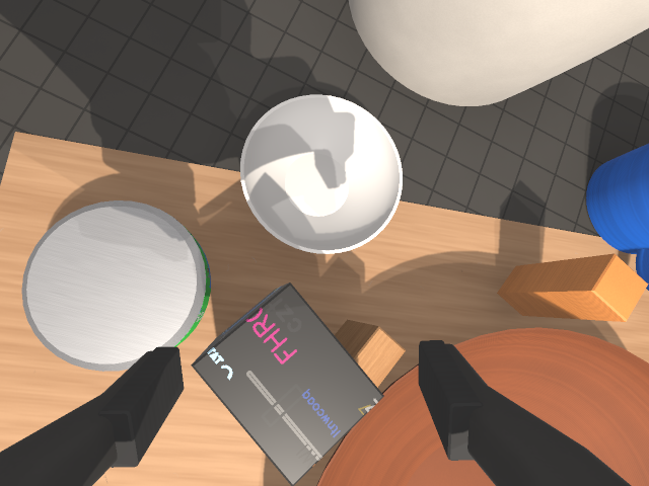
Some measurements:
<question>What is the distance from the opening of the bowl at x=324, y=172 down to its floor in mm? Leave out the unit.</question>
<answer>25</answer>
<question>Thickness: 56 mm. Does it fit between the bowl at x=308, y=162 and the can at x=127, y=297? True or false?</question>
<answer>false</answer>
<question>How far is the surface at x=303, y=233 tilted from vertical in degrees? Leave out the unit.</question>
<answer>48</answer>
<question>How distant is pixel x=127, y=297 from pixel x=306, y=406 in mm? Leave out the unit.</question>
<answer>110</answer>
